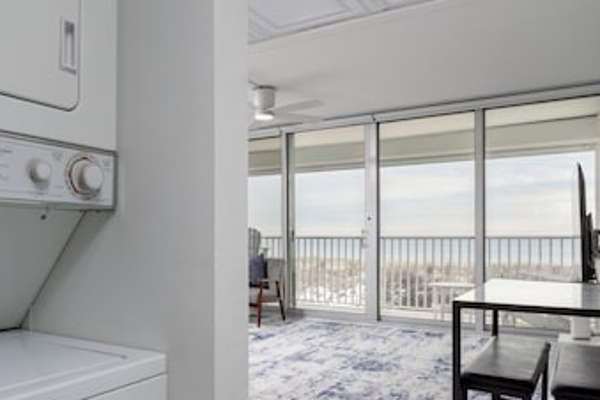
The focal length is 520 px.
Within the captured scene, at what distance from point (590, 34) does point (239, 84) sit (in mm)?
3469

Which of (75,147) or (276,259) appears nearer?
(75,147)

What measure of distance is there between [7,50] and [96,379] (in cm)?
61

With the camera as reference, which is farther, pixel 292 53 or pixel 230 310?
pixel 292 53

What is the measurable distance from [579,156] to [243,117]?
201 inches

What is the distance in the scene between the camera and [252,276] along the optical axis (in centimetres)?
553

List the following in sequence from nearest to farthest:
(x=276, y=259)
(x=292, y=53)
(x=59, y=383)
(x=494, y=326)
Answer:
(x=59, y=383) < (x=494, y=326) < (x=292, y=53) < (x=276, y=259)

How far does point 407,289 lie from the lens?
6572mm

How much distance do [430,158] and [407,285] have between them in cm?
160

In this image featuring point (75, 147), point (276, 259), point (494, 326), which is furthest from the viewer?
point (276, 259)

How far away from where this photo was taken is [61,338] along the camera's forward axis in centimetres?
114

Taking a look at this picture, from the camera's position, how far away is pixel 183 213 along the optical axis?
1.04 m

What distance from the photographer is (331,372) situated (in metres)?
3.83

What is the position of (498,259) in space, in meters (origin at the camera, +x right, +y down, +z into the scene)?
(2.04, 0.65, 5.89)

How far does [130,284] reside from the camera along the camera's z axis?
1087 mm

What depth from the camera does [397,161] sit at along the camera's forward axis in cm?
605

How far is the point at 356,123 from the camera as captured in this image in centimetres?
603

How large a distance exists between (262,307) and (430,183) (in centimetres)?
240

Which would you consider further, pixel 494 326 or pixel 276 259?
pixel 276 259

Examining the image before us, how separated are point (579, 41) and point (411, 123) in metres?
2.11

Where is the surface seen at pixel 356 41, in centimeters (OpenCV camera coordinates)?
(35, -107, 372)

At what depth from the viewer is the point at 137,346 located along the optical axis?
3.50 ft

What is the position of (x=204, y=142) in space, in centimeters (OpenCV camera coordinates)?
(-19, -11, 103)
